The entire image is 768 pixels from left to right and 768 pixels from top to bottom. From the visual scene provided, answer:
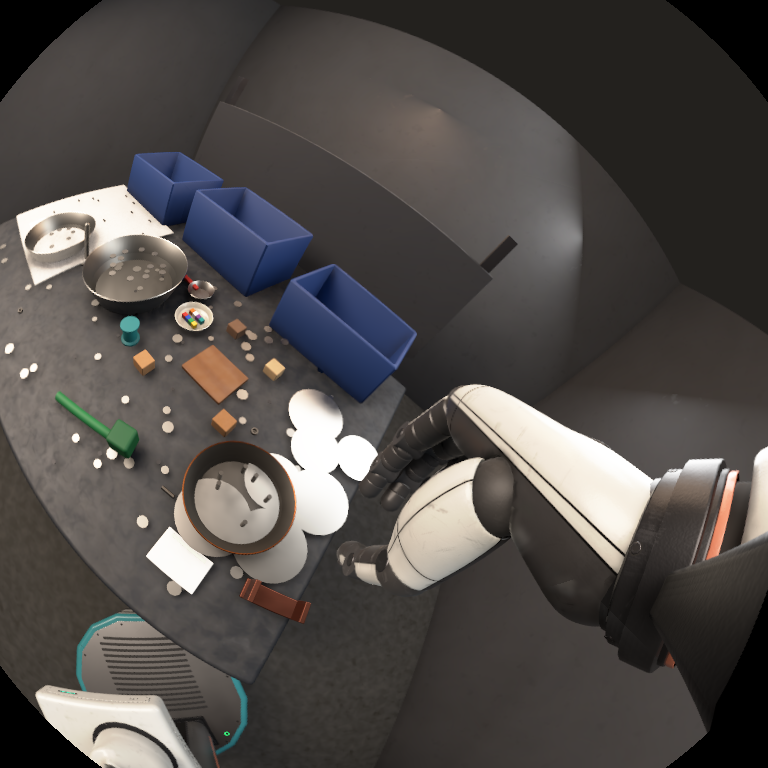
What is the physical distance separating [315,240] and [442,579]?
1.378 meters

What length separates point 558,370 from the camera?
189.8cm

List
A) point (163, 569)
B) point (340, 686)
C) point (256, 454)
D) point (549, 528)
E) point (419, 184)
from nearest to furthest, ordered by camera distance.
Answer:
point (549, 528)
point (163, 569)
point (256, 454)
point (340, 686)
point (419, 184)

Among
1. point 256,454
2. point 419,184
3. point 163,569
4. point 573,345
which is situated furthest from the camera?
point 573,345

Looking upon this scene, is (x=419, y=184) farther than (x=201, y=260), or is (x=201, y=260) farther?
(x=419, y=184)

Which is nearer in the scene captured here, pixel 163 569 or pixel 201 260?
pixel 163 569

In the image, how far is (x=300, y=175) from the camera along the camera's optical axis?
1040 mm

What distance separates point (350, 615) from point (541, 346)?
2088 mm

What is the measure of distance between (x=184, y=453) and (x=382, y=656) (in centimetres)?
143.2

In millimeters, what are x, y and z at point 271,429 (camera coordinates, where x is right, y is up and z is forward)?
(-307, -124, 736)

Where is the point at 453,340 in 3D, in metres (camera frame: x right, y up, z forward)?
(0.517, 0.323, 2.075)

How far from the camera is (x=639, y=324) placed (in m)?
1.453

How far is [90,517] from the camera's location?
316 mm

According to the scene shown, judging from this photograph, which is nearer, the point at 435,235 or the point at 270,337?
the point at 270,337

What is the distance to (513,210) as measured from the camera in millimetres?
1454

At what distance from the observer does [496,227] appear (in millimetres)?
1553

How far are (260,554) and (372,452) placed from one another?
0.469 metres

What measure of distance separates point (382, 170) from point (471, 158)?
59.7 centimetres

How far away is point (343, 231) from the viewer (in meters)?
1.142

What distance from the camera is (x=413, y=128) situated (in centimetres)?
133.6

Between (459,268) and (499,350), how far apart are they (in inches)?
42.68

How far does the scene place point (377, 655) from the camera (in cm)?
101.9

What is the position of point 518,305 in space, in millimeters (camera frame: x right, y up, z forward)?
(923, 539, 1773)
